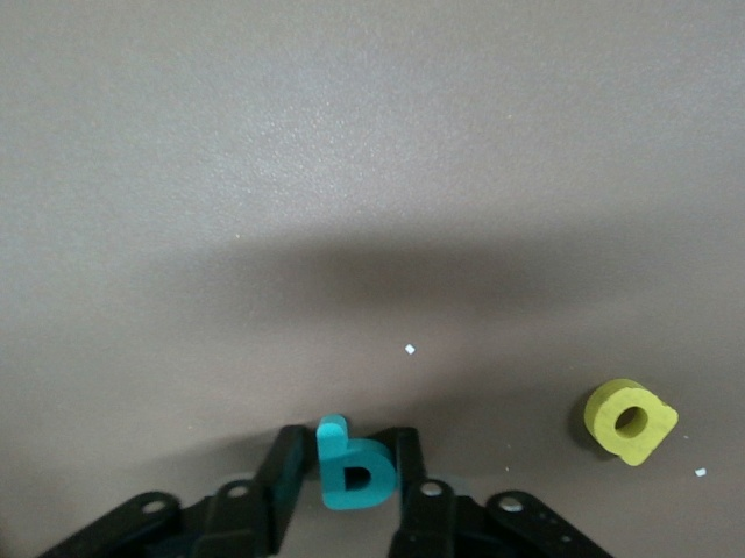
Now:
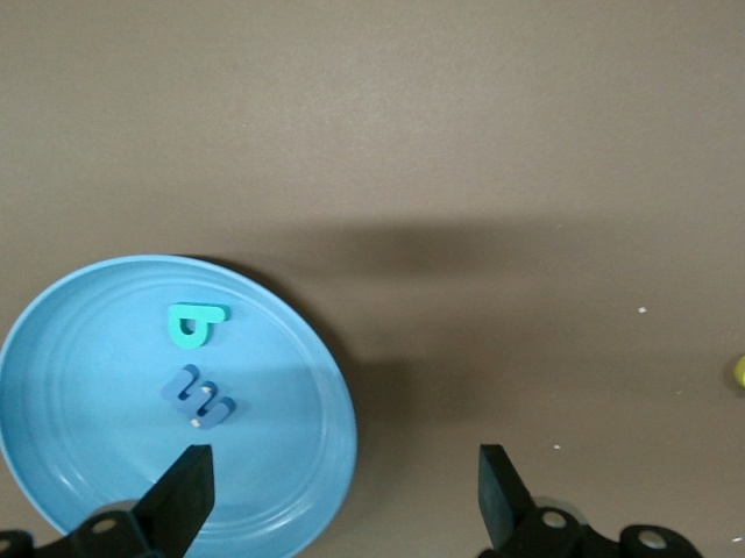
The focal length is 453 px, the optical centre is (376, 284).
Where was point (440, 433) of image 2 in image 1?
out of view
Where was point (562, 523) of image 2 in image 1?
on the gripper
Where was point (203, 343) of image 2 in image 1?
out of view
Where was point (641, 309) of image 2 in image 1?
[406, 350]
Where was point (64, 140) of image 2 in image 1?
out of view
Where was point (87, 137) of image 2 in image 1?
out of view
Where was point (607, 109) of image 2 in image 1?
[255, 40]
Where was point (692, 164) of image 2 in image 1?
[416, 105]
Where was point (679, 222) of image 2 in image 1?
[424, 201]
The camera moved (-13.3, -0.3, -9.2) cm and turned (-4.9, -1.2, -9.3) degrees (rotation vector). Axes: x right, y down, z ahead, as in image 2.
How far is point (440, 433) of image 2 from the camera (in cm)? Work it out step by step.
In image 1: out of view, so can't triangulate
Depth by eye ~ 26.4 cm
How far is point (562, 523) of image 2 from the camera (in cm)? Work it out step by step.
In image 1: it moves with the camera, so can't triangulate
Depth by eye ~ 10.2 cm
